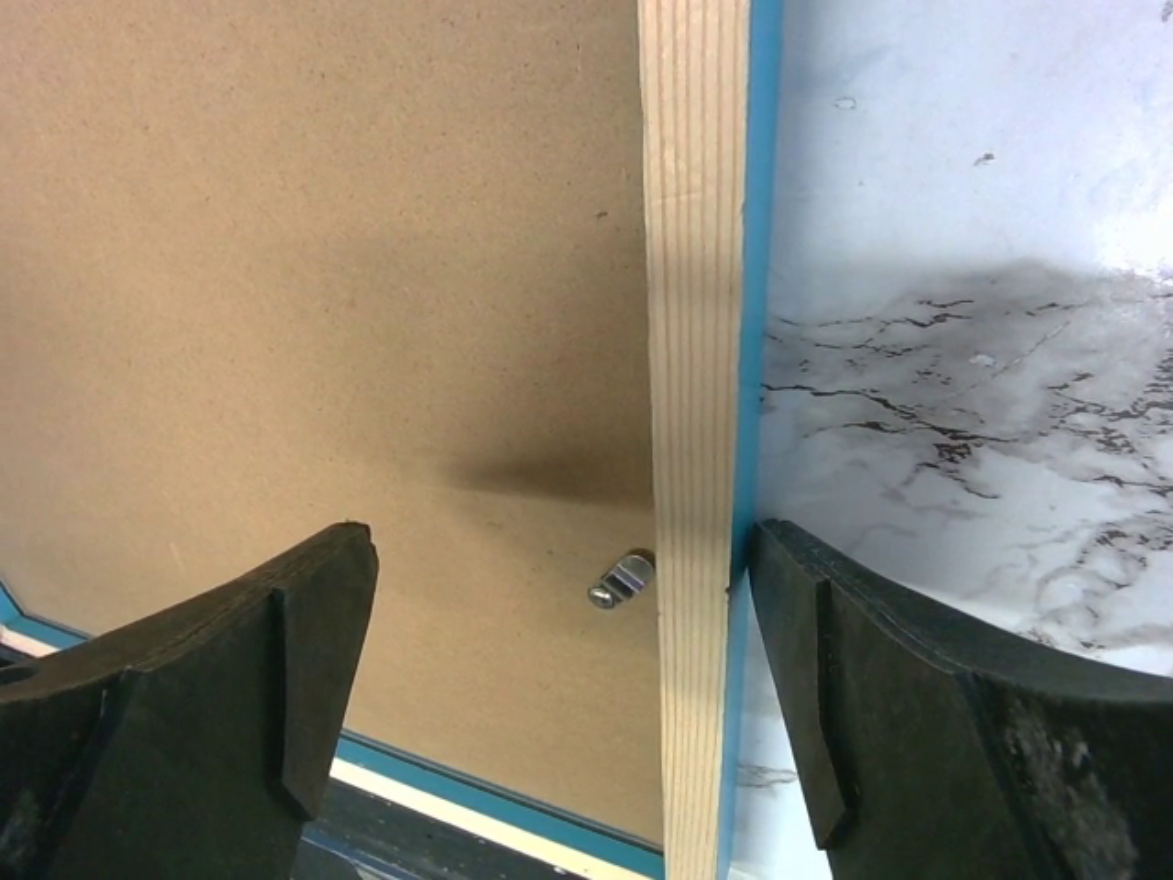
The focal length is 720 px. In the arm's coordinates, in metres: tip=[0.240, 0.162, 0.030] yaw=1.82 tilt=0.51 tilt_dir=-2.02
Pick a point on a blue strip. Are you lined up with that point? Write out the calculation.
Blue strip: at (763, 90)
Spot straight below the gripper: (589, 500)
Offset right in the image ~ 0.030 m
Offset up in the image ~ 0.084 m
Image right, in the arm's axes = (cos(yaw), sin(yaw)) = (cos(1.82), sin(1.82)) = (-0.247, 0.969)
Image up, in the arm's axes = (-sin(yaw), cos(yaw)) = (-0.969, -0.247)
Move = offset right * image right + offset up * image up = 0.030 * (-0.247, 0.969) + 0.084 * (-0.969, -0.247) = (-0.089, 0.008) m
Goal = tip + move = (0.240, 0.162) + (-0.089, 0.008) = (0.151, 0.170) m
Length of the move = sqrt((-0.089)**2 + 0.008**2) = 0.089 m
Lined up (within 0.02 m)? 0.089 >= 0.02, so no
